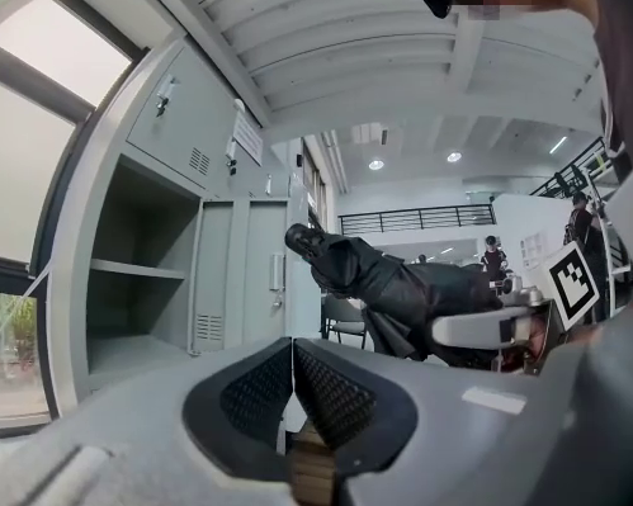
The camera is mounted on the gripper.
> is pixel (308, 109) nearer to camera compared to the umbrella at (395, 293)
no
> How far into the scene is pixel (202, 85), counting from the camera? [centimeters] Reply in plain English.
The range from the camera to pixel (202, 85) is 42.3 cm.
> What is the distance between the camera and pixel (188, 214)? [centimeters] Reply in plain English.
In camera coordinates, pixel (188, 214) has a depth of 49.5 cm.
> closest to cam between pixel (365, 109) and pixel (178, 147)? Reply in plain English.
For pixel (365, 109) versus pixel (178, 147), closer to the camera is pixel (178, 147).
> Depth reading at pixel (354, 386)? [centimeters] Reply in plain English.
Pixel (354, 386) sits 6.6 cm from the camera.
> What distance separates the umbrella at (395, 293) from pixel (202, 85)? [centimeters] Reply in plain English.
The distance from the umbrella at (395, 293) to pixel (202, 85) is 76.4 cm.
